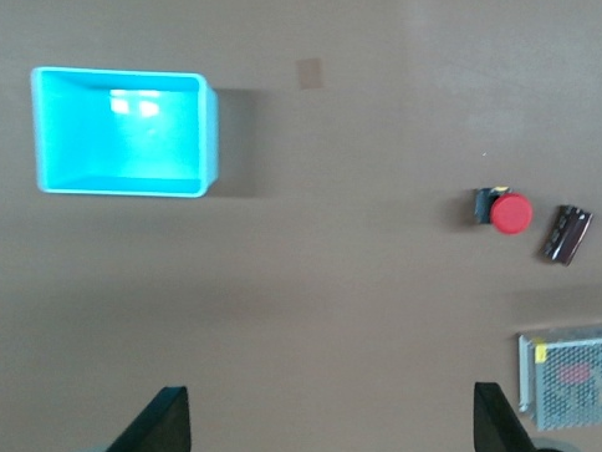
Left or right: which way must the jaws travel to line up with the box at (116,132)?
left
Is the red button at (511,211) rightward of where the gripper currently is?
yes
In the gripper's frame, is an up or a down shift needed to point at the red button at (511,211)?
up
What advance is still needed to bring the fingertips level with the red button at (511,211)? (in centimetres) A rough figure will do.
approx. 28 cm
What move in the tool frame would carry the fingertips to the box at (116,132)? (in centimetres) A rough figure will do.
left 24 cm / up 12 cm / forward 34 cm
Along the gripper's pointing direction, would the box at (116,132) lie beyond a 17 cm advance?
yes
